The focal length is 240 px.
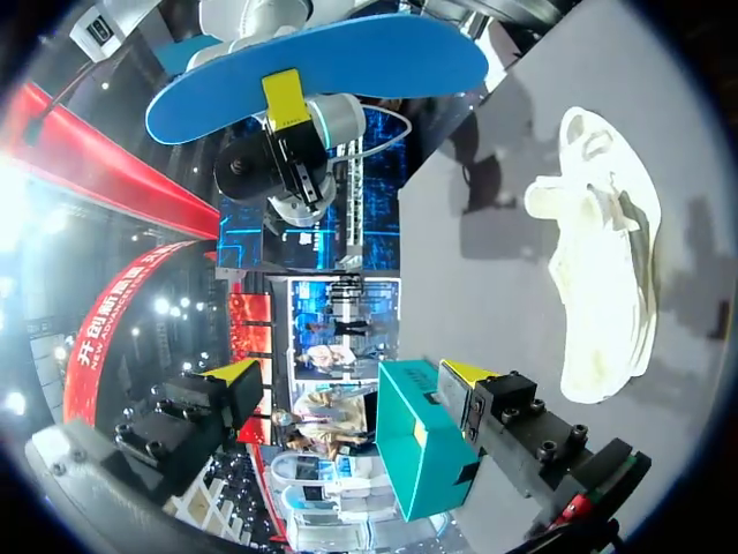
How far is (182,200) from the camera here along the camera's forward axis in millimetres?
3187

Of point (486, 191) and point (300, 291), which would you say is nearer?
point (486, 191)

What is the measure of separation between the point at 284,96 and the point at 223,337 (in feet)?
18.95

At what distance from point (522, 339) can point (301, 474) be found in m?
6.20

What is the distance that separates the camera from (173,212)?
302.3 centimetres

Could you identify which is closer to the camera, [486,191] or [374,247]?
[486,191]

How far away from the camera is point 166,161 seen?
2.96m

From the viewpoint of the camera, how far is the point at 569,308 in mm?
156

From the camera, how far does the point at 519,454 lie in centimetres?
4.0

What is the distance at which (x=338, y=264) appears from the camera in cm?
254.7

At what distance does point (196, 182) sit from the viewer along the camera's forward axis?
3.85 metres

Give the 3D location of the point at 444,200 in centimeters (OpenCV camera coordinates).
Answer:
(21.7, -19.8, 58.8)

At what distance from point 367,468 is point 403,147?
588.5cm

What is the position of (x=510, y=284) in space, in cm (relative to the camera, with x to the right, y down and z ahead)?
(24.9, 1.4, 35.3)

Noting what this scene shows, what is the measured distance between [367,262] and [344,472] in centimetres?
479.3

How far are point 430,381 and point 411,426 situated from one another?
0.29 m

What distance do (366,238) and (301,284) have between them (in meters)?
2.47

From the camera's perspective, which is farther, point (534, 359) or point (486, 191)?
point (486, 191)

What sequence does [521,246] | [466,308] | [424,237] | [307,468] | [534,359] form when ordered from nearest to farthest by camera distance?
1. [534,359]
2. [521,246]
3. [466,308]
4. [424,237]
5. [307,468]

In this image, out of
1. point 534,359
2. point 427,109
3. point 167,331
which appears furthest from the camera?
point 167,331

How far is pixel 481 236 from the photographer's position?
0.44 meters

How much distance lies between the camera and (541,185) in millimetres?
114

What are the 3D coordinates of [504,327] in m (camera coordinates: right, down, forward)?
(0.246, 0.087, 0.361)
